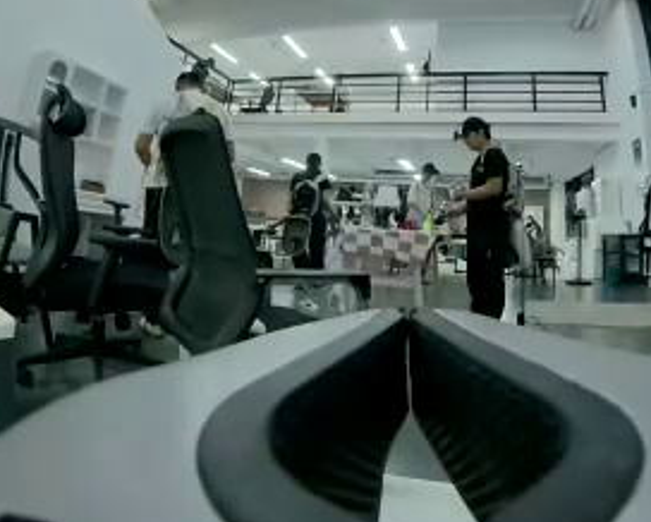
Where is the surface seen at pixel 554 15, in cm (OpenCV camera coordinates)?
(445.8, -463.6, 502.6)

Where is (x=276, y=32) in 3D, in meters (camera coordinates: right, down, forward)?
(-1.318, -4.984, 7.109)

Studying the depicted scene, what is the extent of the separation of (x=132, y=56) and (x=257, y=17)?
189.18 inches

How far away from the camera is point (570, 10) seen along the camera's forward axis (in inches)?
190.53

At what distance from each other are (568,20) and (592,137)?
2.73m

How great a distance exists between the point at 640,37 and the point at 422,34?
474.1cm

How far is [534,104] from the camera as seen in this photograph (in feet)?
17.16

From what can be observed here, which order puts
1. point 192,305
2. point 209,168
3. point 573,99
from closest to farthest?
point 209,168 < point 192,305 < point 573,99

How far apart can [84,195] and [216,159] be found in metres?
3.39

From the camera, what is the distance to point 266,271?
0.83 m

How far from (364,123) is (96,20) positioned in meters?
4.62

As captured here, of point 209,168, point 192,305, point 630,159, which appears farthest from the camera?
point 630,159

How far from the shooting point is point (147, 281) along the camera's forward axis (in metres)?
1.49

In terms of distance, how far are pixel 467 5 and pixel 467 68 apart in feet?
4.50

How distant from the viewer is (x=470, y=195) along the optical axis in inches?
94.92

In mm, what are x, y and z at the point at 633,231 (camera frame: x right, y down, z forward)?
(4472, -130, 4249)

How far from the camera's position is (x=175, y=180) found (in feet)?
3.51

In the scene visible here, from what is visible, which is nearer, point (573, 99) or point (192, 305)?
point (192, 305)

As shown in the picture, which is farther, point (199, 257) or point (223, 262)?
point (199, 257)

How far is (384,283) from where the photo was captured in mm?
2332

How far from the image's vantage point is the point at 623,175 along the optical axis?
14.493 feet

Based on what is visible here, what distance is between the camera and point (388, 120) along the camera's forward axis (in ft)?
20.18
